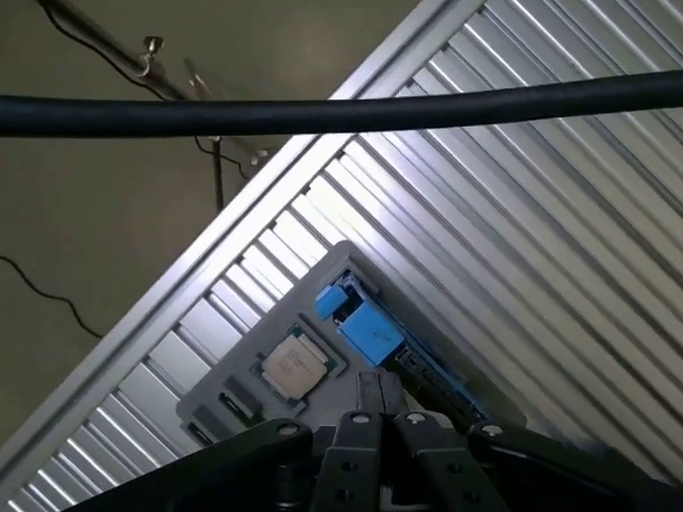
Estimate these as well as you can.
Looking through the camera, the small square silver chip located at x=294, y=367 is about 35.0 centimeters away.
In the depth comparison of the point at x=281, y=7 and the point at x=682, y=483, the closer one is the point at x=682, y=483.
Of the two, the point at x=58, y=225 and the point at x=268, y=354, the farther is the point at x=58, y=225.
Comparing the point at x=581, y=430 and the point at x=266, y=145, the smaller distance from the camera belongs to the point at x=581, y=430.
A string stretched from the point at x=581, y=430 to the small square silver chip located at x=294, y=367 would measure 24.5 centimeters.
